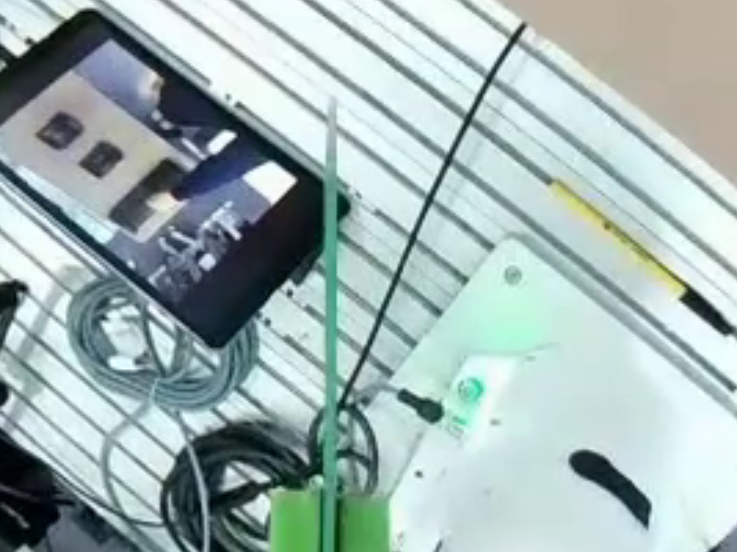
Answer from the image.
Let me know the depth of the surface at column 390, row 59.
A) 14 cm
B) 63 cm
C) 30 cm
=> B
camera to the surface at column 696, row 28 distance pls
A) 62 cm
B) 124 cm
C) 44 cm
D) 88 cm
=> C
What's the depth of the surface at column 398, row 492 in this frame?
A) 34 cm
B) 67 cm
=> B
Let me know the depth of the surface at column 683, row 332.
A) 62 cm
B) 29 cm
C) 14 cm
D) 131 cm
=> A
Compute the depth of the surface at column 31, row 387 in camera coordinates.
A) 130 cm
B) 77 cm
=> B
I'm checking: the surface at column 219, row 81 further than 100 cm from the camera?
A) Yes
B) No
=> B
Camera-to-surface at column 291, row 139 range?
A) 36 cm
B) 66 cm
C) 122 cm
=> B
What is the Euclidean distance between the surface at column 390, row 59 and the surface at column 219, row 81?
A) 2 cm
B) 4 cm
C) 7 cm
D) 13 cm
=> D
